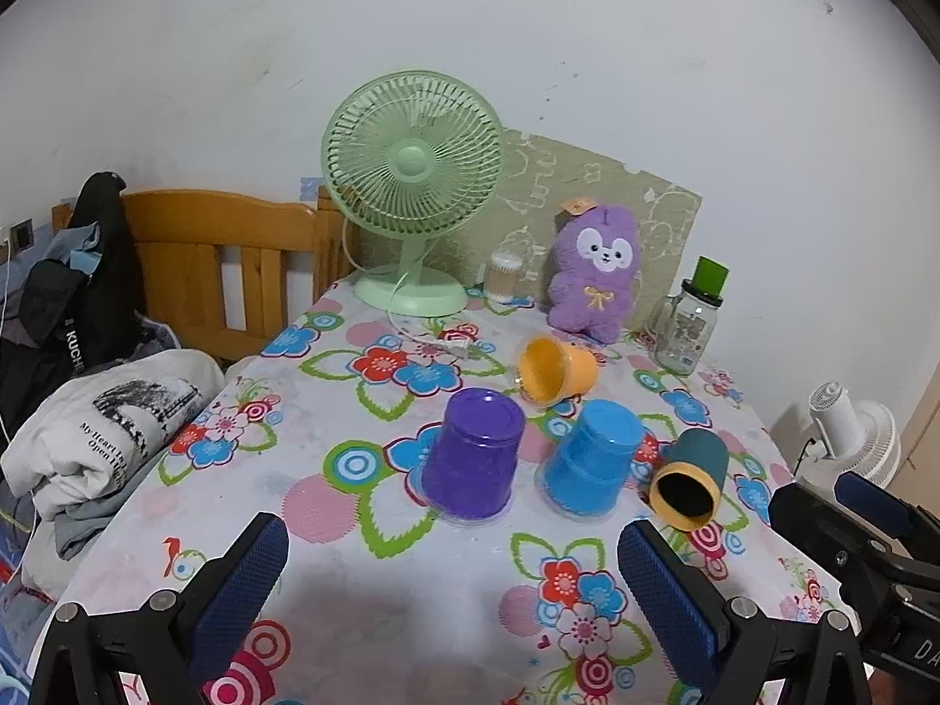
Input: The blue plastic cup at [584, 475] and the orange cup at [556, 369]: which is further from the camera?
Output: The orange cup, by depth.
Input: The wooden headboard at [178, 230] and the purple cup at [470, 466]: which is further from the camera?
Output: The wooden headboard, by depth.
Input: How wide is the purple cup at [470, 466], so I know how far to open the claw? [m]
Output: Somewhere near 0.058 meters.
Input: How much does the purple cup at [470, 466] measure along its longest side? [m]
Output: It's 0.094 meters long.
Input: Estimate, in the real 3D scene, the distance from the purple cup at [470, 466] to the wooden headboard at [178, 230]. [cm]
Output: Around 78.2 centimeters, point to point.
